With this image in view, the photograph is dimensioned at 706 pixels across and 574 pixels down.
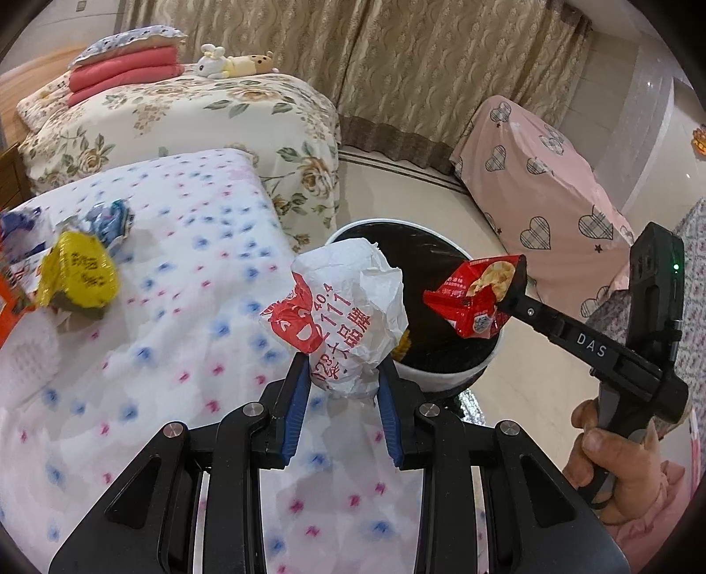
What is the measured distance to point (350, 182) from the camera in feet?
4.555

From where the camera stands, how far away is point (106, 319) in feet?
0.431

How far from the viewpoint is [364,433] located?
134 mm

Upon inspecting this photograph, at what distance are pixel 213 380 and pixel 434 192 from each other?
179.2 cm

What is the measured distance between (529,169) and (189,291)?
5.341ft

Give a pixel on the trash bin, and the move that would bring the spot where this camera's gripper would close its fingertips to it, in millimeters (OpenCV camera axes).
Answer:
[446, 375], offset (81, 30, 57)

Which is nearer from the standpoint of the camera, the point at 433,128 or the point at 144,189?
the point at 144,189

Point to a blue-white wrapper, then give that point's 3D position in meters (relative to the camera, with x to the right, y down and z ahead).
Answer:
(110, 218), at (-0.180, -0.056, 0.152)

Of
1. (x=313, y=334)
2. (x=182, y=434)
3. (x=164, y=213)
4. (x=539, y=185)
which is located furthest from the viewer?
(x=539, y=185)

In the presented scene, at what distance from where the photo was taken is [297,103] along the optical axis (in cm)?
69.4

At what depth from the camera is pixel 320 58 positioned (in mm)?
1270

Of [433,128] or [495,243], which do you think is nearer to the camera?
[495,243]

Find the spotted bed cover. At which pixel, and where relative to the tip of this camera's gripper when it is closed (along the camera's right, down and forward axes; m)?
(185, 247), offset (-0.121, -0.069, 0.058)

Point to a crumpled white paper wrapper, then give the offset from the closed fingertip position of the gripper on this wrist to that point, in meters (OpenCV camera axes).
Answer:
(349, 308), offset (0.004, -0.027, -0.020)

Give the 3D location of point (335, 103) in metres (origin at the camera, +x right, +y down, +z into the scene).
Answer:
(-0.031, -1.261, 1.535)

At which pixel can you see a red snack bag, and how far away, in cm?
[475, 295], 16.5 cm

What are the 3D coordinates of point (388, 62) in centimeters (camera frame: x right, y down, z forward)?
(32.4, -149.5, 130.2)

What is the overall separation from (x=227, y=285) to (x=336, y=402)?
0.104m

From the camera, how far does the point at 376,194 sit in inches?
54.29

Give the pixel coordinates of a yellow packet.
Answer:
[80,275]

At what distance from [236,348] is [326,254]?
0.260 ft

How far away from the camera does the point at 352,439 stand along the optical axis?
0.130 meters

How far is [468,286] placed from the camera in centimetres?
17.4
